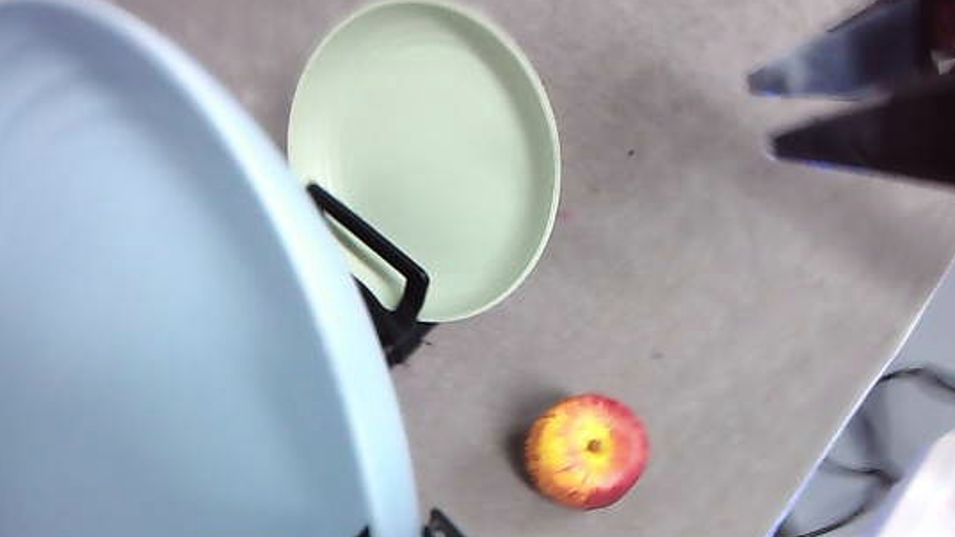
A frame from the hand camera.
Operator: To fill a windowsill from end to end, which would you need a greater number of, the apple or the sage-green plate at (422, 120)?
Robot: the apple
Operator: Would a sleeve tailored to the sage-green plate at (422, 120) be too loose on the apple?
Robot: yes
